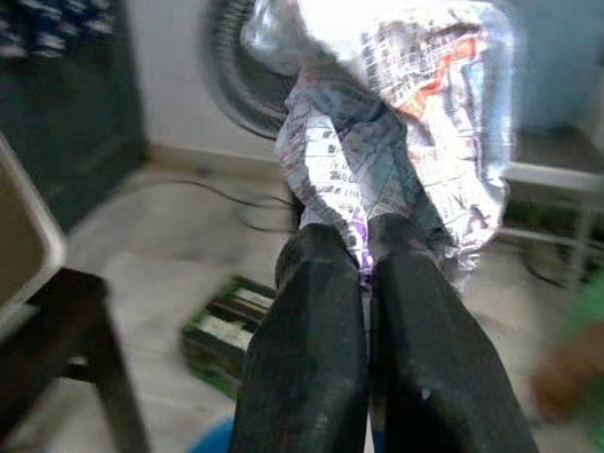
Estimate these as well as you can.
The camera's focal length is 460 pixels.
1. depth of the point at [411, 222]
0.097 m
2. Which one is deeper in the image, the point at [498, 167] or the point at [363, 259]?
the point at [498, 167]
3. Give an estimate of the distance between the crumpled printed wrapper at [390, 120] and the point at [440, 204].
0.022 m
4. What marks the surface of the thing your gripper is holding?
It is covered in printed text, with some reddish-orange and purple patches.
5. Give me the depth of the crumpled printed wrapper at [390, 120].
0.103 m
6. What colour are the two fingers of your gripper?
Your gripper's fingers are black.
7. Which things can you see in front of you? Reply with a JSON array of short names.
["crumpled printed wrapper", "gripper fingers", "round fan", "box on the floor", "cable", "metal frame"]
